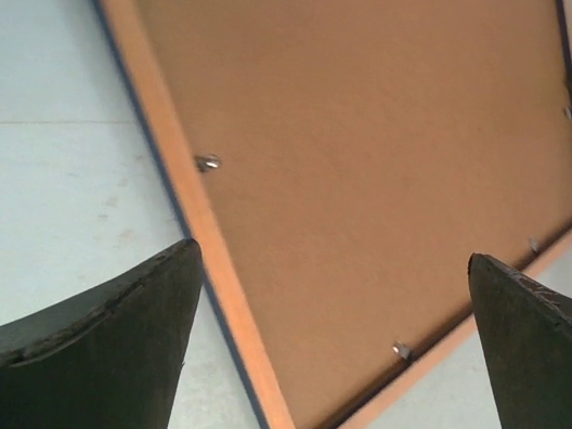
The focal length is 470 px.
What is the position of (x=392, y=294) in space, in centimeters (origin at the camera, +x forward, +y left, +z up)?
(34.7, -8.1, -6.0)

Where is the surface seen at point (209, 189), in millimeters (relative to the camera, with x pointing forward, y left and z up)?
(267, 42, 14)

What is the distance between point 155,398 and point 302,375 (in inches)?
8.22

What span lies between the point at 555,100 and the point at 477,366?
0.28 meters

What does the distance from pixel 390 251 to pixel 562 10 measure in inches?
12.71

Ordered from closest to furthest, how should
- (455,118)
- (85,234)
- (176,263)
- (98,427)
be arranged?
(98,427)
(176,263)
(85,234)
(455,118)

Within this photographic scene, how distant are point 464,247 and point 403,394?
0.13m

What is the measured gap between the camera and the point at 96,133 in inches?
9.63

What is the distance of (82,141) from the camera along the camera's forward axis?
0.24 meters

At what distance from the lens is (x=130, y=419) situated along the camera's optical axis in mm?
105

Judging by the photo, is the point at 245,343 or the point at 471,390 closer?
the point at 245,343

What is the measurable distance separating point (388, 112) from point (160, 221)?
17.6 centimetres

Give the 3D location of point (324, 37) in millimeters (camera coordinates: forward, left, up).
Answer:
(302, -26, 116)

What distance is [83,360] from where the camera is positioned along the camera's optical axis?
0.283ft

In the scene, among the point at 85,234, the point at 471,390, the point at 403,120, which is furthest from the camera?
the point at 471,390

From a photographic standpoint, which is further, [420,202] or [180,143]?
[420,202]

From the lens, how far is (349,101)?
31.5 cm

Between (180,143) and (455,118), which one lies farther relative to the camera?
(455,118)

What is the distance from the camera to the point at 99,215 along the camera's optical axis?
24.8 centimetres

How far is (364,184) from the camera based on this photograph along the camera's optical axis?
326 millimetres

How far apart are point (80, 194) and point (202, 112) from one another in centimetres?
7.5

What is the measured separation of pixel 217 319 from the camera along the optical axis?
28.3 cm

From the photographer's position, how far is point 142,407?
0.11m
